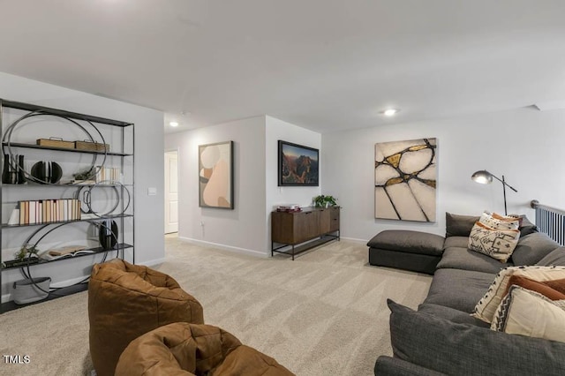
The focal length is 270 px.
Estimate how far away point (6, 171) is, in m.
2.675
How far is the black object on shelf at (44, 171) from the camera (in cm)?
285.5
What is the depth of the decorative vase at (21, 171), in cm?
273.0
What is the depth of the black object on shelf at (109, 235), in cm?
336.3
